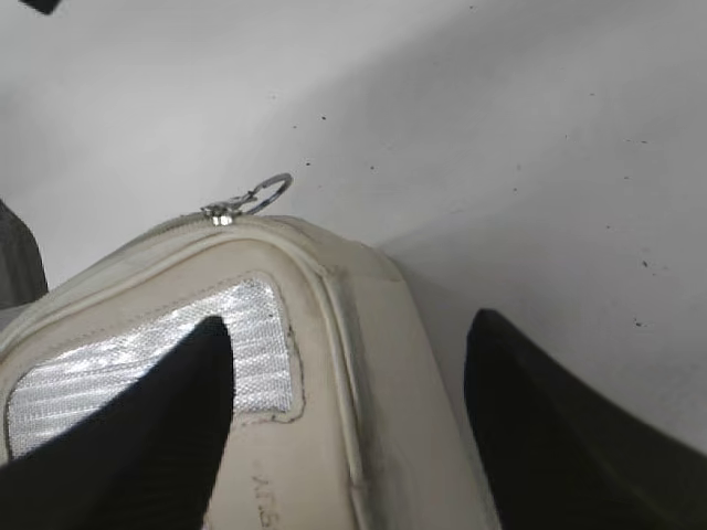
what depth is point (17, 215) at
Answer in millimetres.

371

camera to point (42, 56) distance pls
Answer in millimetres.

380

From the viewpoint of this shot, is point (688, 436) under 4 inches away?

No.

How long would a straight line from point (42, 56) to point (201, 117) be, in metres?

0.142

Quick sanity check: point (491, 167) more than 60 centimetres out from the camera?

No.

